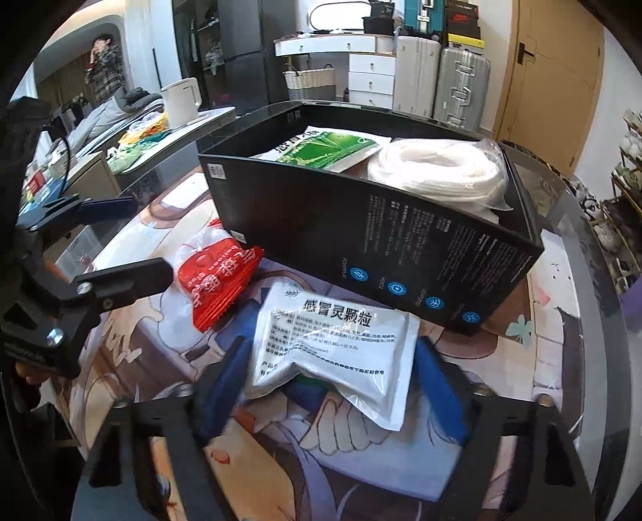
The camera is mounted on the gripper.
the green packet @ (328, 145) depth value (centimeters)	14.2
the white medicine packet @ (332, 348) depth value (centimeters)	10.9
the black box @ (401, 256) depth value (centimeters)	10.5
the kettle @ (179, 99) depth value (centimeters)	66.7
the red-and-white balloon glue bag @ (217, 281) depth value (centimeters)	12.2
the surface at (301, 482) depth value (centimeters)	8.1
